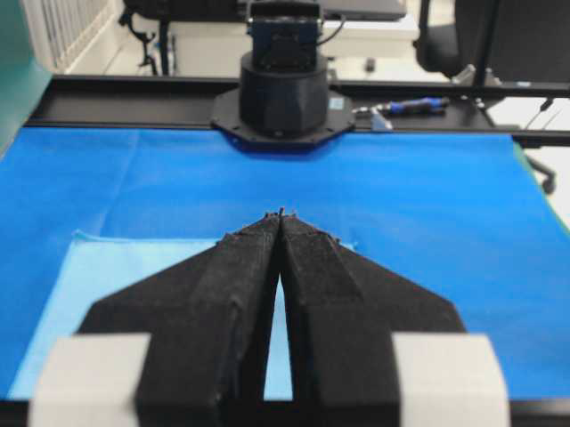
(1) So how far away from us is the surface at (534,197) in this picture?
Solution: About 64.5 centimetres.
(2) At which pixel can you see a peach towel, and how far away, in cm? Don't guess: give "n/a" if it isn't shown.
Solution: n/a
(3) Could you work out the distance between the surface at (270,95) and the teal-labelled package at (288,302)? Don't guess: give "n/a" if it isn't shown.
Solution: n/a
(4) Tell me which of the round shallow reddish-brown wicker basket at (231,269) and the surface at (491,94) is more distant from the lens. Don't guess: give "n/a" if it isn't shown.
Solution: n/a
(5) Where in the image do you see the towel, and how far from the camera (in cm)? Don't guess: give "n/a" if it isn't shown.
Solution: (107,284), 12.1 centimetres
